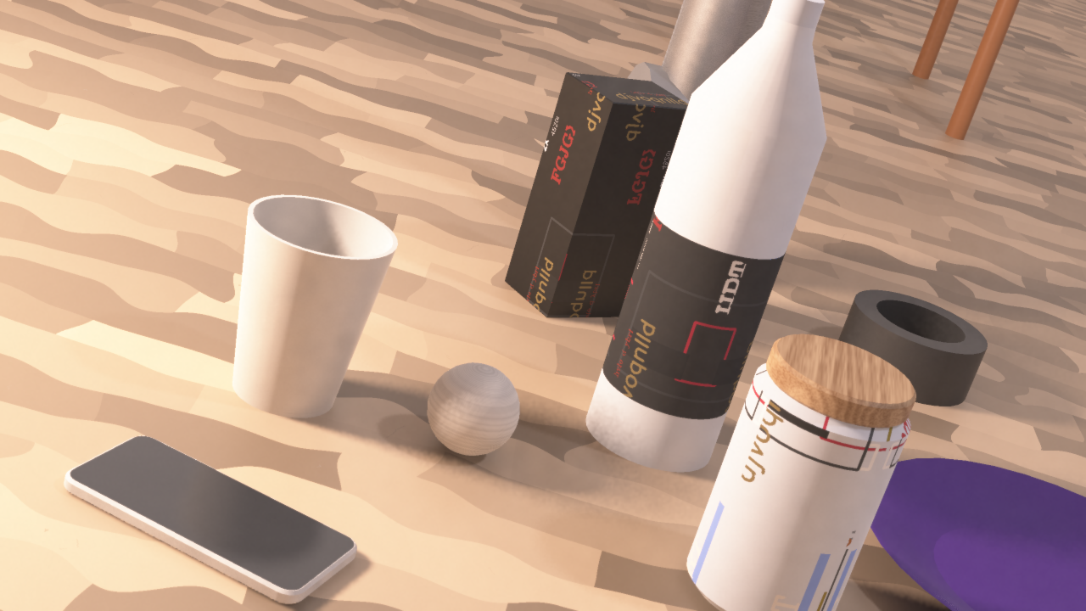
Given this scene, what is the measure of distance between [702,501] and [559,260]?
0.861ft

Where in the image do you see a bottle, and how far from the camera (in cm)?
(713, 248), 96.8 cm

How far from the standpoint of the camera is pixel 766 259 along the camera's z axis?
3.214ft

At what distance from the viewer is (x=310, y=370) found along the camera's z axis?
0.938 m

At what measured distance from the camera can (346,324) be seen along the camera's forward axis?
3.058 feet

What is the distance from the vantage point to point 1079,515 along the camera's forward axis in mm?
1104

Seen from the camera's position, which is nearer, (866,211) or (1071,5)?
(866,211)

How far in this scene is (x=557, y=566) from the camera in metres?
0.883

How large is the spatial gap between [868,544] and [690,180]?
0.263 meters

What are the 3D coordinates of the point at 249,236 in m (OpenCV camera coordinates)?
(-0.171, -0.040, 0.921)

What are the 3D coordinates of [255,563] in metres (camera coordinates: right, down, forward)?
(-0.144, 0.129, 0.790)

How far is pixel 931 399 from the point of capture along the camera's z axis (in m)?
1.262

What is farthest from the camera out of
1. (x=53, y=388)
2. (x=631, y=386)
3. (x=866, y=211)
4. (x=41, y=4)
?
(x=866, y=211)

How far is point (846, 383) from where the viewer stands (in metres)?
0.842

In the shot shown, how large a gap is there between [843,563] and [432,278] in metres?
0.457

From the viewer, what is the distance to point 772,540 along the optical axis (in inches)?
33.71

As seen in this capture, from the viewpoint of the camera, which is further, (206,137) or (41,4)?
(41,4)

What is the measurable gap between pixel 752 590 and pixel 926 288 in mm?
747
